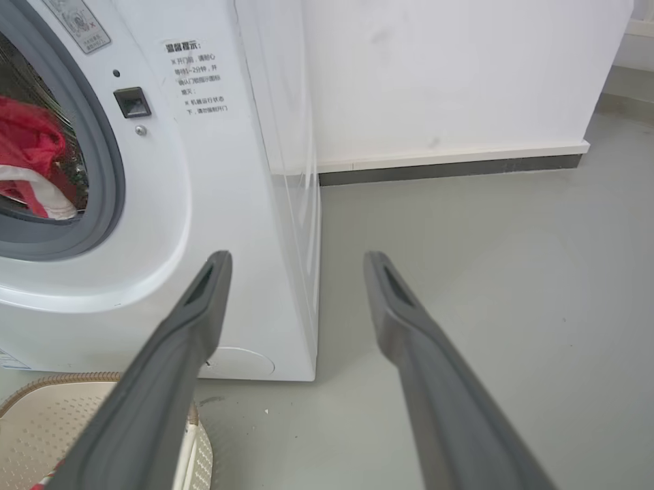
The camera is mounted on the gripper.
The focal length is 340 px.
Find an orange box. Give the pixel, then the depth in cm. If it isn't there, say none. none
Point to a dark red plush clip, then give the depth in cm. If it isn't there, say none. none
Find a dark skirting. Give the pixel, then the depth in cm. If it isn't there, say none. (444, 167), 93.5 cm
